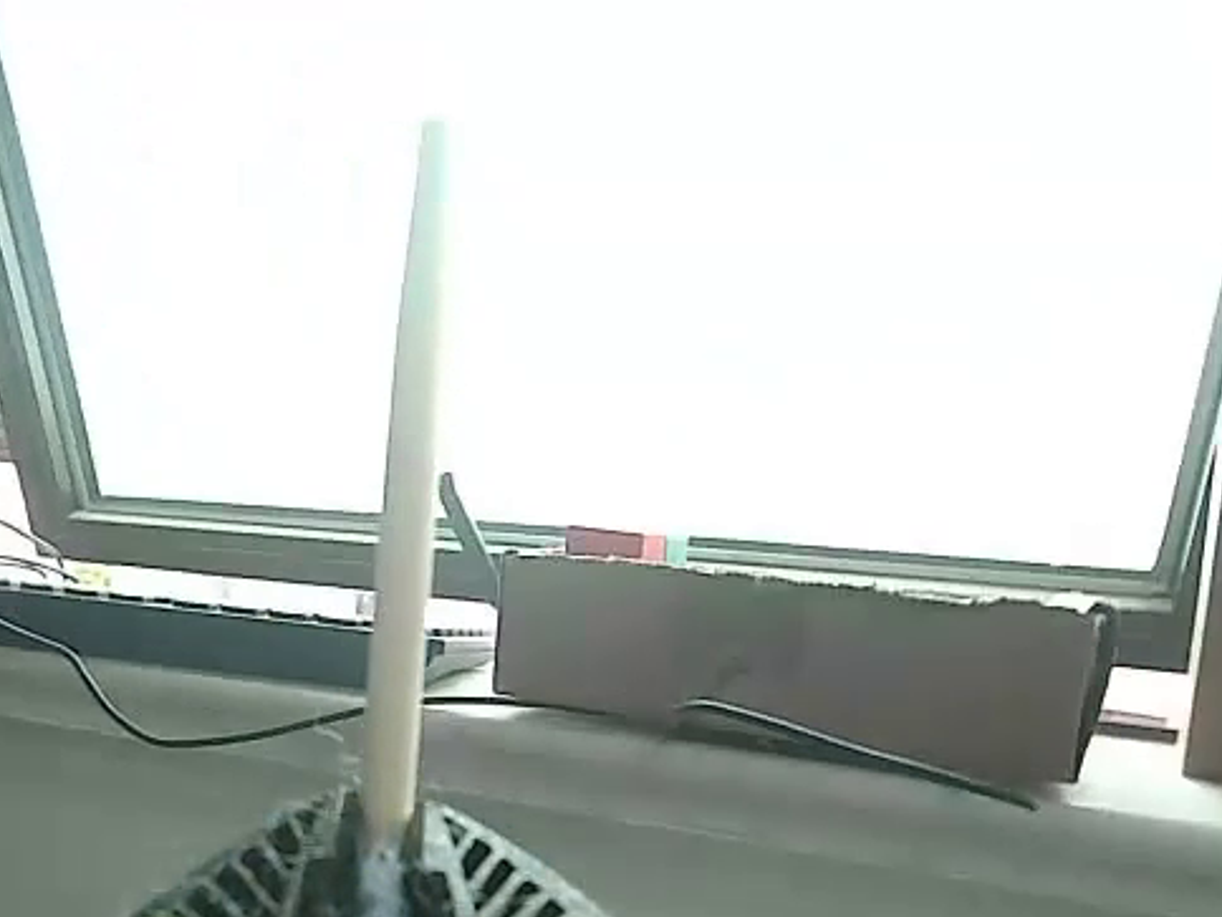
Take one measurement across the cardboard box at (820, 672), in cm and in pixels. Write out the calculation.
True size ~ 18.0 cm
Opposite edges: (499, 643), (1102, 698)
Size in pixels = sqrt((1102 - 499)**2 + (698 - 643)**2) = 606 px
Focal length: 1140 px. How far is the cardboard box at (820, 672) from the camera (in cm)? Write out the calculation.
Distance = focal length * true size / size in pixels = 1140 * 18.0 / 606 = 33.9 cm
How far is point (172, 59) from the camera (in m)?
0.719
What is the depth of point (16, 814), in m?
0.474
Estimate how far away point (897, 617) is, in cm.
33.8
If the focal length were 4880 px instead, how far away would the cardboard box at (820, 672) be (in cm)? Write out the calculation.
Distance = focal length * true size / size in pixels = 4880 * 18.0 / 606 = 145.0 cm
